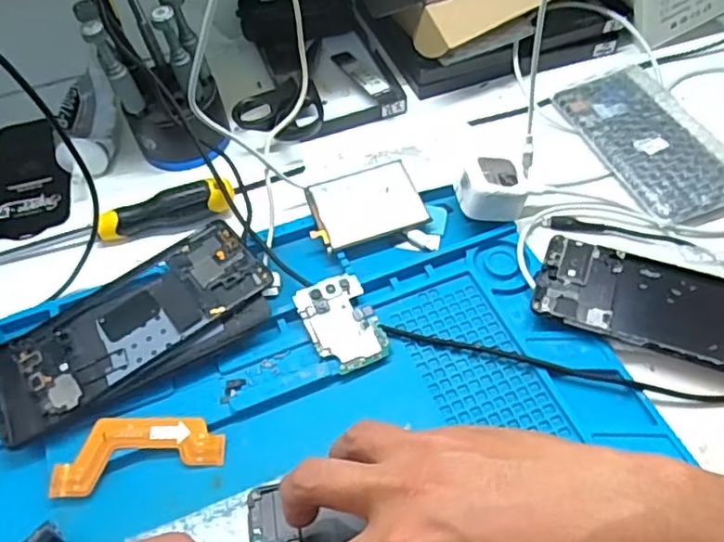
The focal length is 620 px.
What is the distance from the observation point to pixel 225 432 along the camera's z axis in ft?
1.237

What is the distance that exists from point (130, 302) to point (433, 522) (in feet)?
0.887

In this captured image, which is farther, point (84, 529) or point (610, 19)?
point (610, 19)

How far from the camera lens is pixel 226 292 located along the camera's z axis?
41.8cm

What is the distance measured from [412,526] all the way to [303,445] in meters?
0.143

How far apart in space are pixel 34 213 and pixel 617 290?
45.0 cm

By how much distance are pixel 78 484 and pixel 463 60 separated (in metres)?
0.444

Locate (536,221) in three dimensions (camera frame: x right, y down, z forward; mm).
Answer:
(132, -38, 472)

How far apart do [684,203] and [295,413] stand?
0.318 meters

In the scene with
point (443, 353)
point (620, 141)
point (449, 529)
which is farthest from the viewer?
point (620, 141)

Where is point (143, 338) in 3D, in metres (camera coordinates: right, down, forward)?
(-0.142, 0.044, 0.404)

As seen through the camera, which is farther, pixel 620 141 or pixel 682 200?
pixel 620 141

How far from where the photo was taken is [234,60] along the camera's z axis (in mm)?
620

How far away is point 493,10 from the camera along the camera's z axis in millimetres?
515

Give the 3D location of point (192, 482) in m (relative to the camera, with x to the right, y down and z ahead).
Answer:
(-0.098, 0.123, 0.361)

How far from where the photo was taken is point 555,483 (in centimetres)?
24.4

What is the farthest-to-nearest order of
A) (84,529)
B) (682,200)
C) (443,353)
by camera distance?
1. (682,200)
2. (443,353)
3. (84,529)

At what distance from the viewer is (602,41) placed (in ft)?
1.933

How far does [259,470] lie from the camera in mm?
366

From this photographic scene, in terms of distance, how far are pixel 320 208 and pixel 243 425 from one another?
17.0 centimetres

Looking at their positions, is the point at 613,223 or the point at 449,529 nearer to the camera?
the point at 449,529

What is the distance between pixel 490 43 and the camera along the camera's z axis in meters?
0.555

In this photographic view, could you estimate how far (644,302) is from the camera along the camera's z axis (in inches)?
16.15
